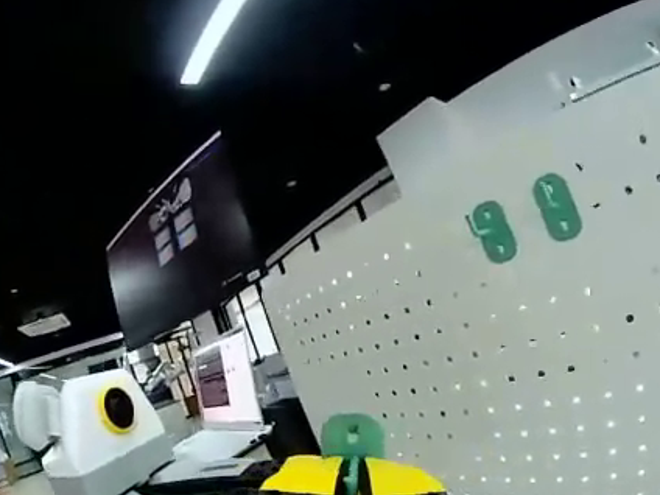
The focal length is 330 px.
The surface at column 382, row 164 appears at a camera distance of 145 inches.
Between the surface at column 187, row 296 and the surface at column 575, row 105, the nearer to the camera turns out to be the surface at column 575, row 105.
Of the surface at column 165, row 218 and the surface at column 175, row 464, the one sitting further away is the surface at column 165, row 218.
